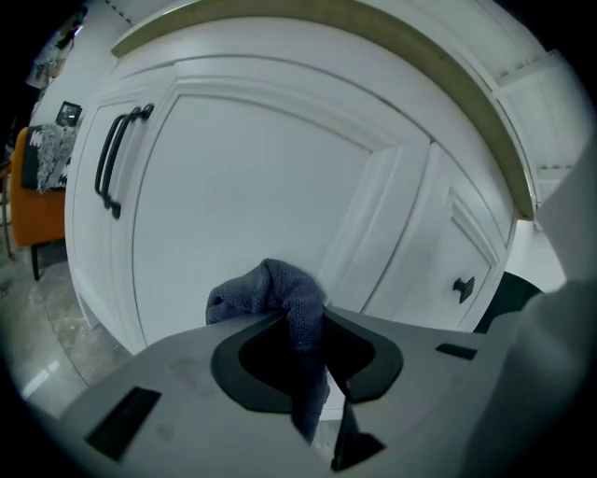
Operator: camera to pixel x=353, y=164 distance pls
1: 0.060 metres
2: 0.113 metres
Robot: 2
Operator: Give the depth of pixel x=197, y=257 relative to the camera.
1: 0.053 metres
2: 0.110 metres
Robot: 2
Operator: How far from pixel x=293, y=302 is pixel x=283, y=240?
1: 0.227 metres
2: 0.085 metres
3: 0.052 metres
4: 0.139 metres
Robot: 3
Operator: quick check: pixel x=299, y=247 or pixel x=293, y=302 closer to cam?
1: pixel x=299, y=247
2: pixel x=293, y=302
Robot: 2
